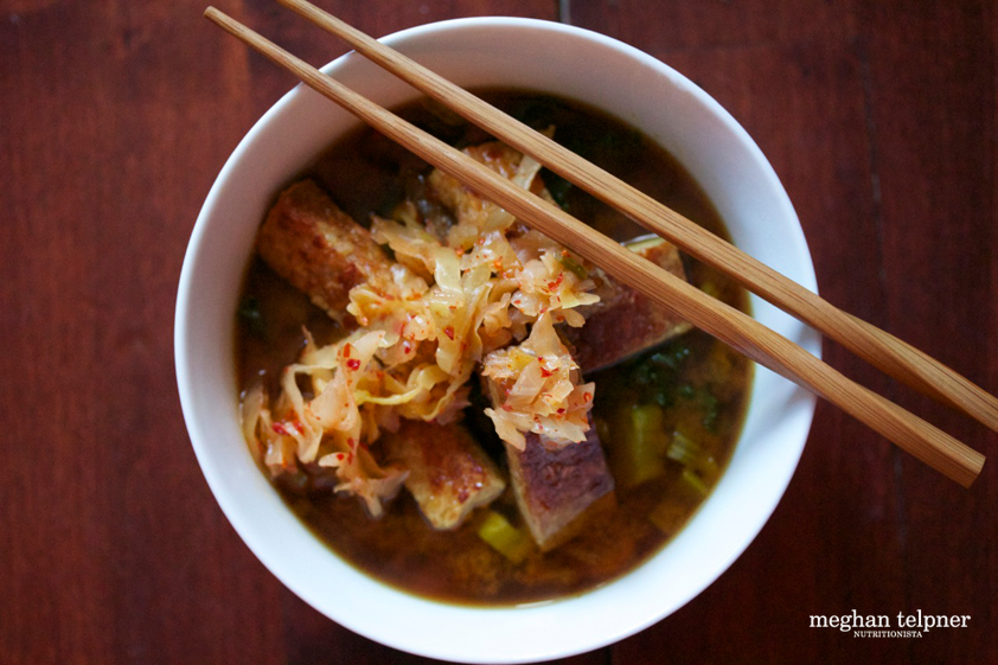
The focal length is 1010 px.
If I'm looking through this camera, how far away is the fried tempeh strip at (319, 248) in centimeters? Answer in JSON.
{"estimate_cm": 27.5}
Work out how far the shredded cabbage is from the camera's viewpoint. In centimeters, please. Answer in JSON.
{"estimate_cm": 25.7}
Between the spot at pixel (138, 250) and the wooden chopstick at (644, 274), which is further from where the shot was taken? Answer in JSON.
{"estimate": "spot at pixel (138, 250)"}
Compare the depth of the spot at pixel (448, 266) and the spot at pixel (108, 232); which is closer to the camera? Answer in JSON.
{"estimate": "spot at pixel (448, 266)"}
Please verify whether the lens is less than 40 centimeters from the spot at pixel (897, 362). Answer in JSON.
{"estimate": true}
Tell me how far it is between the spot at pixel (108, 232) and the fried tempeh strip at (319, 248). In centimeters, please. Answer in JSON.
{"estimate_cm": 7.2}
